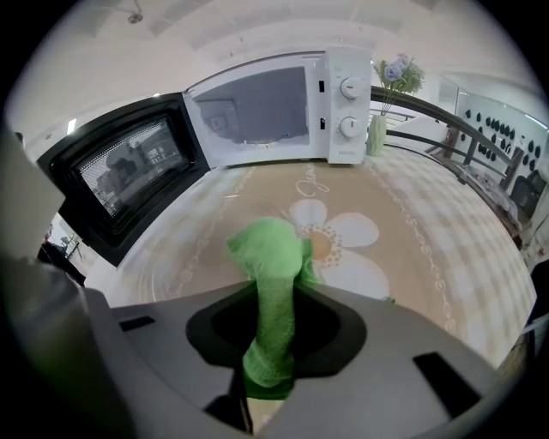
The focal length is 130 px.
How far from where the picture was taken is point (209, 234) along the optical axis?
0.609ft

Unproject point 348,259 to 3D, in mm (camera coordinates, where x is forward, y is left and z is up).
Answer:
(128, -80, -46)

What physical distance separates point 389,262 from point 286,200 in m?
0.17

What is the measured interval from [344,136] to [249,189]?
22.4 cm

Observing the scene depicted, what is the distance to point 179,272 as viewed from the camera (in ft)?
0.47

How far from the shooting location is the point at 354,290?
0.342ft

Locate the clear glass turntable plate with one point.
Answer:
(151, 275)

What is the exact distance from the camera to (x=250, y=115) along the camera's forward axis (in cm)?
40.7

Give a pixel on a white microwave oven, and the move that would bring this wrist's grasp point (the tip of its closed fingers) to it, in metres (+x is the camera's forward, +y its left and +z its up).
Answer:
[275, 106], offset (0.268, -0.007, 0.442)

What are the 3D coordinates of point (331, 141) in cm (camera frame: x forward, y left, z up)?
(23.3, -11.4, 15.6)

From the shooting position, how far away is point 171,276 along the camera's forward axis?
13.9 centimetres

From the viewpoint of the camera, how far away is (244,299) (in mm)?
78

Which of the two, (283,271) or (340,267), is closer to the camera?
(283,271)

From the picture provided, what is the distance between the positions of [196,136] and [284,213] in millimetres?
321

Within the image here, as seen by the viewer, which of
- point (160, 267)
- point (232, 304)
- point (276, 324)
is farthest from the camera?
point (160, 267)

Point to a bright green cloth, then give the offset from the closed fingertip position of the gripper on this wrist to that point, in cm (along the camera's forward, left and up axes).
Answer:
(269,243), offset (-0.2, -0.2, 3.2)

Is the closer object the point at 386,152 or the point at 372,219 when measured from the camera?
the point at 372,219

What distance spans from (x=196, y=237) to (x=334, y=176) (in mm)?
288

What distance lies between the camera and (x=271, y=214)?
197 millimetres

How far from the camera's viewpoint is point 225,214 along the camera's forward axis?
0.21 meters
